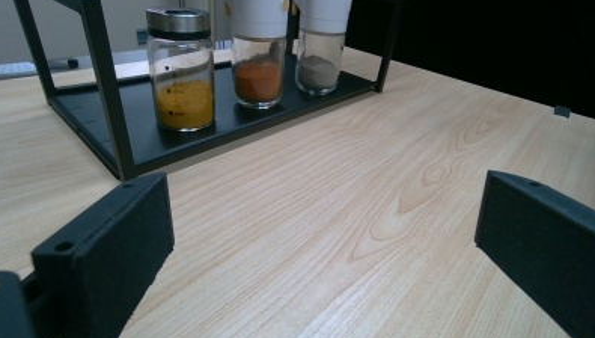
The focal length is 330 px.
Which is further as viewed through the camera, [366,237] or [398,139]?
[398,139]

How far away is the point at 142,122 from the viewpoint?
0.33m

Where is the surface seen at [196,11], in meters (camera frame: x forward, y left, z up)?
(0.290, 0.091, 0.142)

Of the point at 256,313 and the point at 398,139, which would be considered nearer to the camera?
the point at 256,313

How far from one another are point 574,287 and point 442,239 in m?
0.19

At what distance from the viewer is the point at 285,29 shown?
35.3 centimetres

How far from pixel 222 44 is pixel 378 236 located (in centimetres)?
170.2

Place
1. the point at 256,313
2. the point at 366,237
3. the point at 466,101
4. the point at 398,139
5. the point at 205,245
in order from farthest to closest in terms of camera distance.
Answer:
the point at 466,101 → the point at 398,139 → the point at 366,237 → the point at 205,245 → the point at 256,313

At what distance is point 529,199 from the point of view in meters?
0.08

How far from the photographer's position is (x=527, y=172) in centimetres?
34.6

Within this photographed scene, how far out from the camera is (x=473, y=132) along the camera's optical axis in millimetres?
419

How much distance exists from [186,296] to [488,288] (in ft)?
0.61

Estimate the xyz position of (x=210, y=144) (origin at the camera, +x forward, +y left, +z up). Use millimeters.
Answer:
(313, 84, 24)

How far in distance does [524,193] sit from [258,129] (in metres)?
0.30

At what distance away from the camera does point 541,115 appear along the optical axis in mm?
501

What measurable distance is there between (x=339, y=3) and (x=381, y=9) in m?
0.63

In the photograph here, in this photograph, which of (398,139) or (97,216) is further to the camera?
(398,139)

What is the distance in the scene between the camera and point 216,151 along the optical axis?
1.033 ft

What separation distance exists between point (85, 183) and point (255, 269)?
160mm

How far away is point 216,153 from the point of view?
12.32 inches

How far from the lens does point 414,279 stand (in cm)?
21.1

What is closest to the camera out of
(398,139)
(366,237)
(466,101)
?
(366,237)

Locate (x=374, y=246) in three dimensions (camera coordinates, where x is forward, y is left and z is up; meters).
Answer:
(0.232, -0.054, -0.054)
